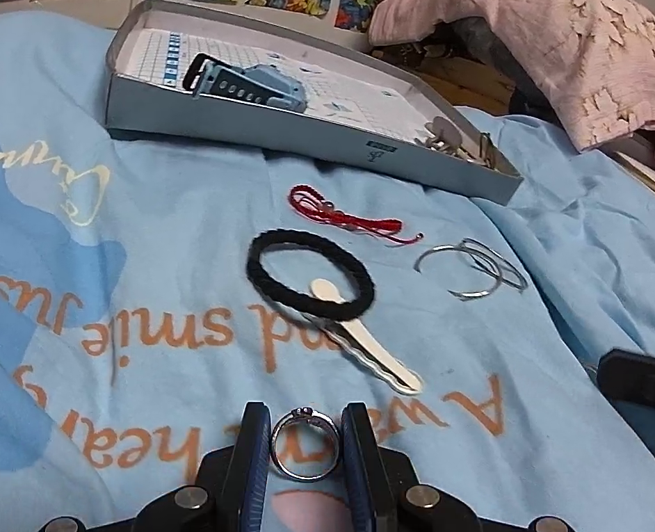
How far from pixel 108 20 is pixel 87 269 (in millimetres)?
1107

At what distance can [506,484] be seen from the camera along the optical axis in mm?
98

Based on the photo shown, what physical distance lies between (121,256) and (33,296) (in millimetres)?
43

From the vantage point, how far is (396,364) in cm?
14.3

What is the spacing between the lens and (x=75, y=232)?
15.9 cm

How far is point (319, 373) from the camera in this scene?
13.6 centimetres

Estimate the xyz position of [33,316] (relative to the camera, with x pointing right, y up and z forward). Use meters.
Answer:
(-0.096, -0.014, 0.116)

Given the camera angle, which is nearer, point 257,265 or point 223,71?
point 257,265

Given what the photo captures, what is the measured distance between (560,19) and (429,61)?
19.12 inches

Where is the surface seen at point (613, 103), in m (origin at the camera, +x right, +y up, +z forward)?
(0.419, 0.248, 0.494)

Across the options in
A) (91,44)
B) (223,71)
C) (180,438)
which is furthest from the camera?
(91,44)

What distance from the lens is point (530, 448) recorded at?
0.346 ft

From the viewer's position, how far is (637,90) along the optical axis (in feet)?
1.679

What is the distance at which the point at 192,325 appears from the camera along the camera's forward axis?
0.140m

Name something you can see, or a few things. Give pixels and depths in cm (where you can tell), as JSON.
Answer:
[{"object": "black fabric hair tie", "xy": [310, 277]}, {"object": "pale flat hair clip", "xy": [368, 342], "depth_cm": 15.1}, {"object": "tangled red cord", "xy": [347, 213]}, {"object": "small silver ring", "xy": [305, 444]}]

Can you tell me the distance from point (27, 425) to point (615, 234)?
0.401 m

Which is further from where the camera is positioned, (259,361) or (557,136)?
(557,136)

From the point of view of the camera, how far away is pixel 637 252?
0.952 feet
